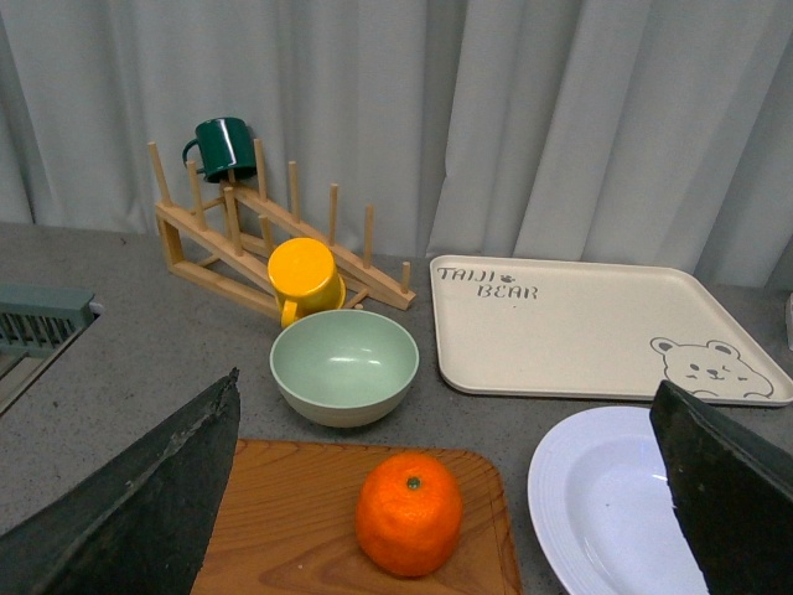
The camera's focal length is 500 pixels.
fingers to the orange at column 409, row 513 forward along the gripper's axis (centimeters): 12.2
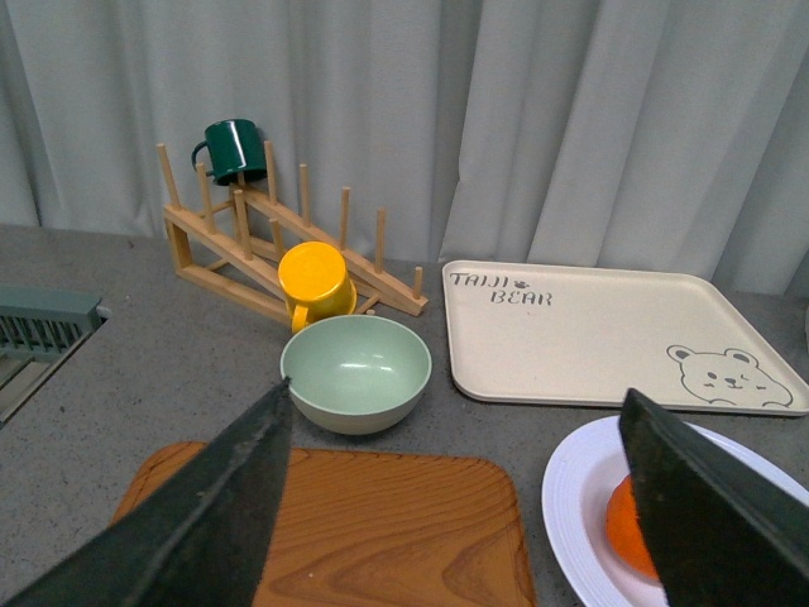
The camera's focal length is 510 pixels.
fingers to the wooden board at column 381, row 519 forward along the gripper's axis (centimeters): 17.3
